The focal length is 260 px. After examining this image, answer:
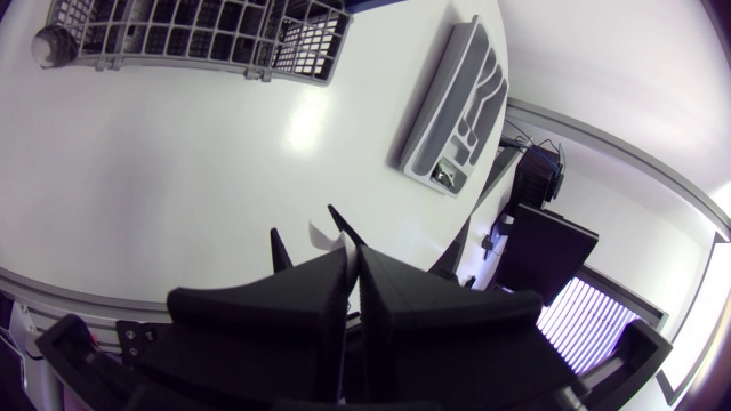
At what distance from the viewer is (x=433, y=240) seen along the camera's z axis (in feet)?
2.359

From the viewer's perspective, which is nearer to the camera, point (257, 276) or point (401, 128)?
point (257, 276)

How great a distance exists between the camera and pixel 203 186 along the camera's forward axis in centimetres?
26.1

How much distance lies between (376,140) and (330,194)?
0.374 feet

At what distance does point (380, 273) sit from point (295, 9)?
17.9 cm

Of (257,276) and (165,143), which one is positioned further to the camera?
(257,276)

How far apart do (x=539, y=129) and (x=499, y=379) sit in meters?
1.510

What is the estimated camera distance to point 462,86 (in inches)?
18.63

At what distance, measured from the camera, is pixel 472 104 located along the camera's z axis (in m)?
0.575

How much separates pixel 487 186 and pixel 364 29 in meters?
0.879

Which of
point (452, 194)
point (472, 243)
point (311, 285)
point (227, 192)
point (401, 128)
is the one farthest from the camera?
point (472, 243)

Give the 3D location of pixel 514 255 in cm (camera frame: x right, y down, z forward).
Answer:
(87.0, 37.5, 118.2)

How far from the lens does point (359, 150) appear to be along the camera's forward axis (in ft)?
1.304

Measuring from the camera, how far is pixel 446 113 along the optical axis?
48.7cm

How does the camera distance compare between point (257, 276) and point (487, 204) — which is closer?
point (257, 276)

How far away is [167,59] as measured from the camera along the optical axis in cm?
10.6

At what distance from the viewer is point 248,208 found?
31.0cm

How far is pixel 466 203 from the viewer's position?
792mm

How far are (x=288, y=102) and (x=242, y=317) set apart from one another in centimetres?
29.0

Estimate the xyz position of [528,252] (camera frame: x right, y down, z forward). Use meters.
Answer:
(0.902, 0.346, 1.097)

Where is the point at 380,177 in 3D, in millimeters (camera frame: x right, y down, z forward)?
(46, -16, 455)

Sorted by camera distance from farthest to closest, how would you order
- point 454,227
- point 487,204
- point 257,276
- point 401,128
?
point 487,204, point 454,227, point 401,128, point 257,276

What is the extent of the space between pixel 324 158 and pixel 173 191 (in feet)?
0.680
